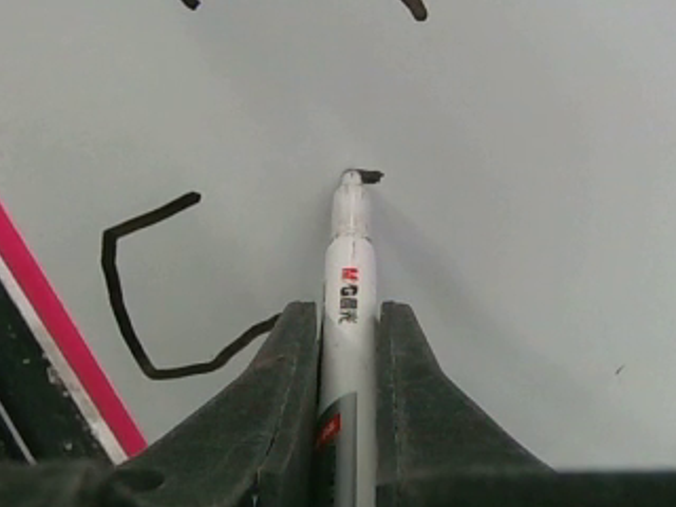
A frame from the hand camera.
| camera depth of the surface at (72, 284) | 19.2 cm |
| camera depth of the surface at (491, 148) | 18.4 cm |
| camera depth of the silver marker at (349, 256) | 15.6 cm |
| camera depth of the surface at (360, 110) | 17.7 cm |
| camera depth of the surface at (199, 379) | 21.0 cm |
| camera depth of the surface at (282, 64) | 17.0 cm |
